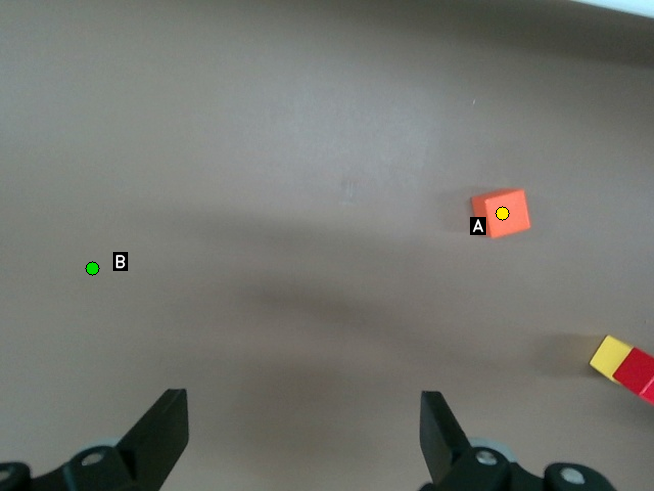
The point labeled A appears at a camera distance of 47.9 cm.
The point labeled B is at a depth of 53.9 cm.
